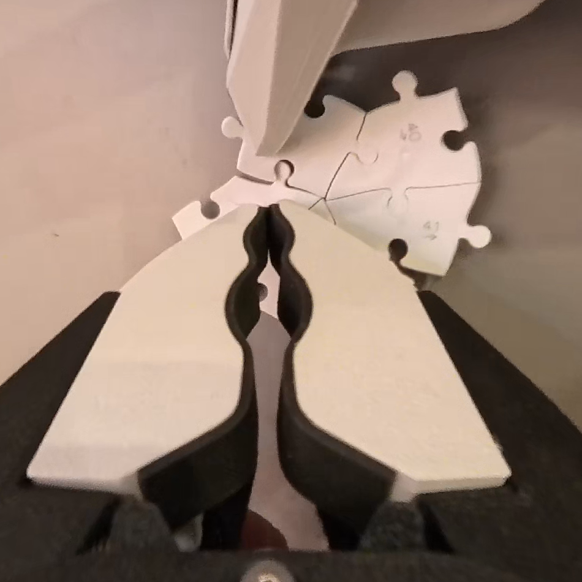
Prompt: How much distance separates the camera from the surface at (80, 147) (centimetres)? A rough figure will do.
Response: Around 15 centimetres.

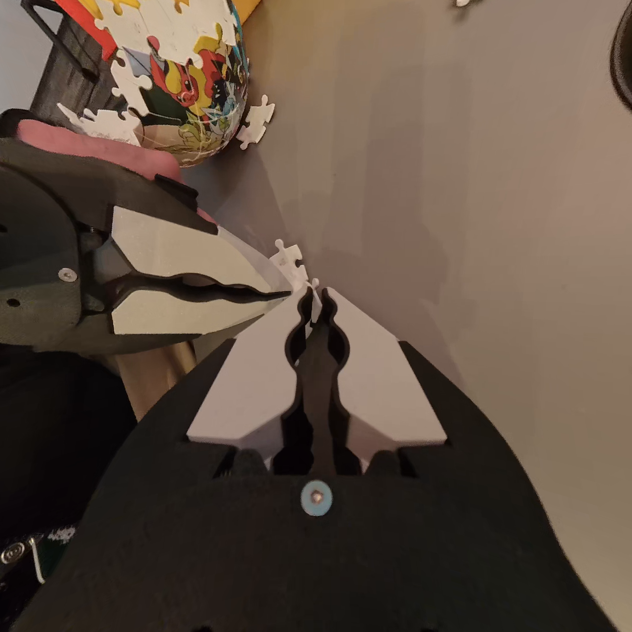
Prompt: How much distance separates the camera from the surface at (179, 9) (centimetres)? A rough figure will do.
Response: Around 20 centimetres.

